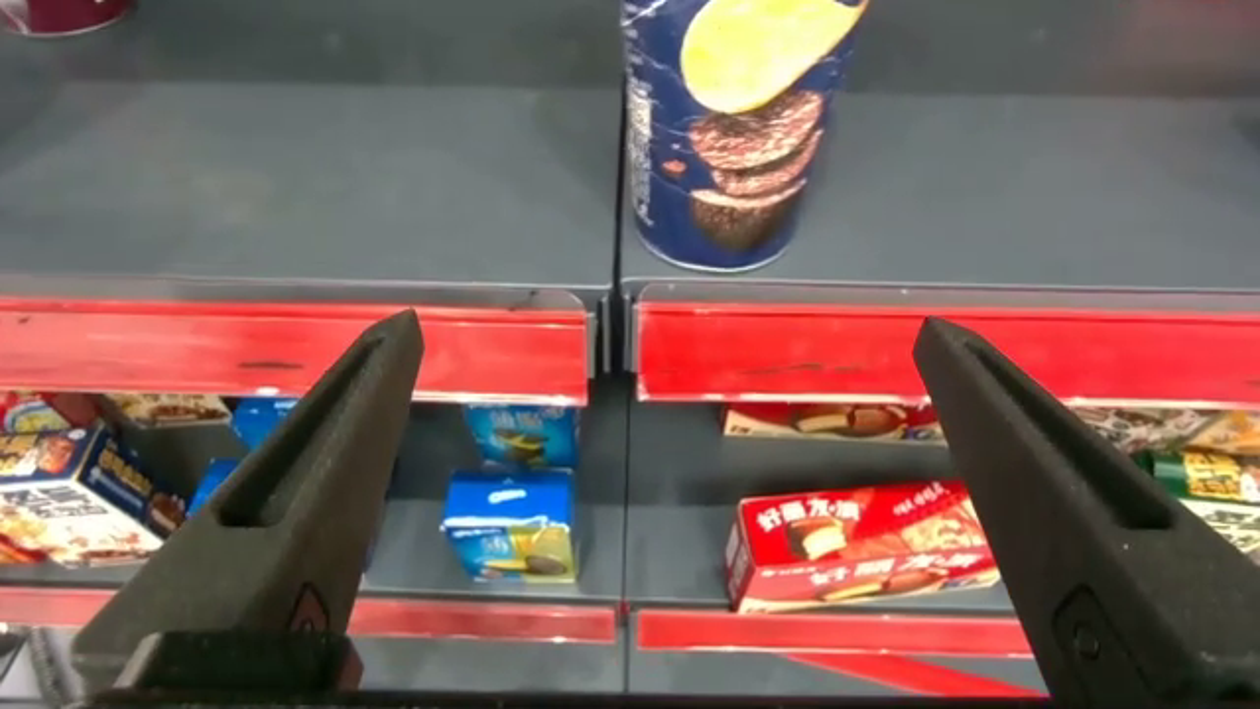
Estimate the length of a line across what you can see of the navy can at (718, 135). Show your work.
Physical span ≈ 7.1 cm
Edge pixels: (627, 135), (821, 135)
Apparent span = 821 - 627 = 194 px
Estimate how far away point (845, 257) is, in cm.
27.3
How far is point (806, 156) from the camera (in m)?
0.231
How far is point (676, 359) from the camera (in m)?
0.273
